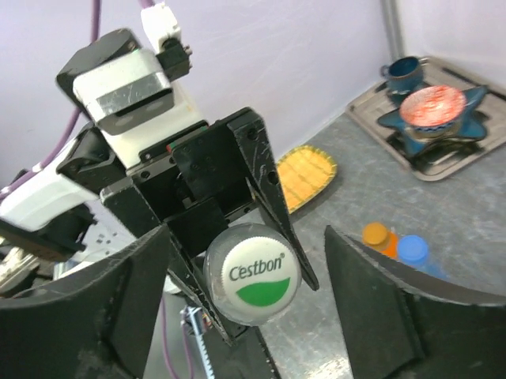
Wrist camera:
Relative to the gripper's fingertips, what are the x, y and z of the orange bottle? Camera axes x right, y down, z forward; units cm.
(19.8, 5.2, 33.4)
